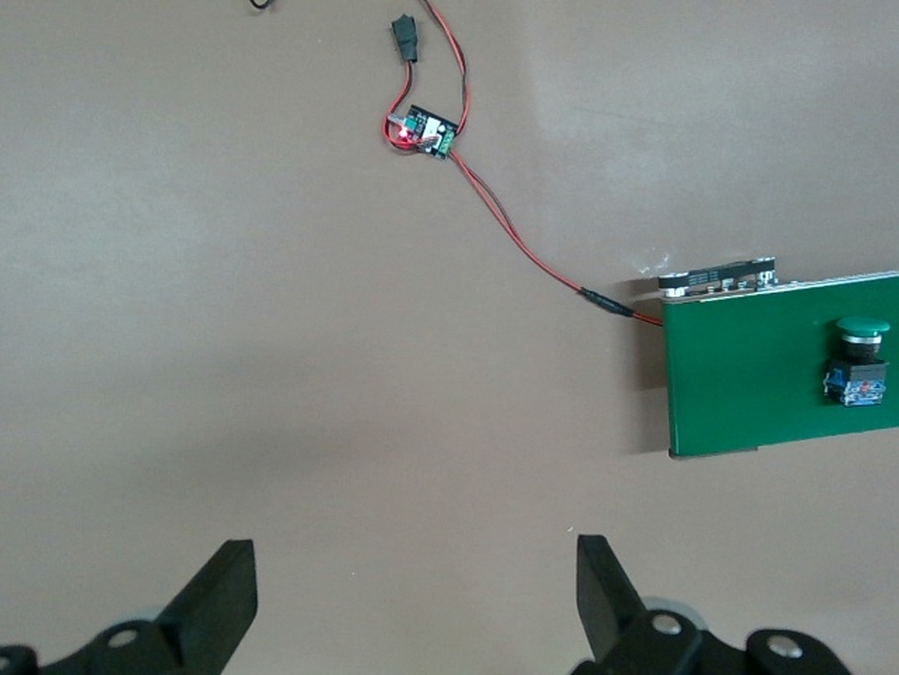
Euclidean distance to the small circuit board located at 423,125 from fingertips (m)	0.44
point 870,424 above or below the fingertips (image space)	above
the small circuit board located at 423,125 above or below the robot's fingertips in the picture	above
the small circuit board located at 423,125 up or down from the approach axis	up
